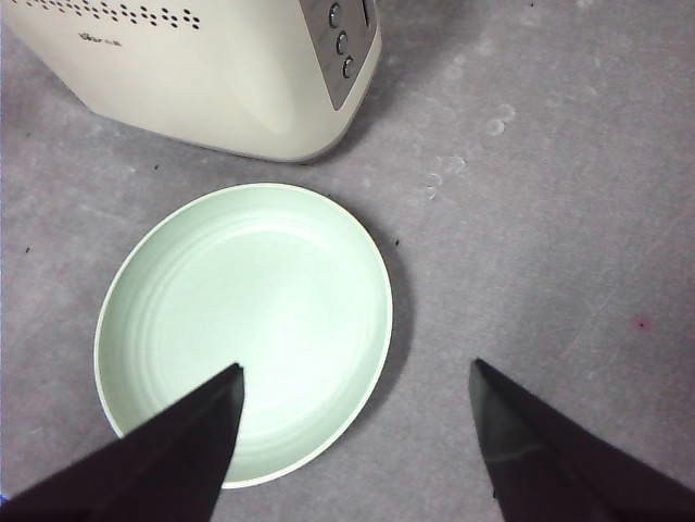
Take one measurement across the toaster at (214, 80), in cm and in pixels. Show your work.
Real size ≈ 23.3 cm
Endpoints: (63, 80), (369, 80)
Apparent size = 369 - 63 = 306 px
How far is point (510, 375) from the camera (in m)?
0.30
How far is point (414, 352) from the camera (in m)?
0.32
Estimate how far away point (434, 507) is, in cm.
27.8
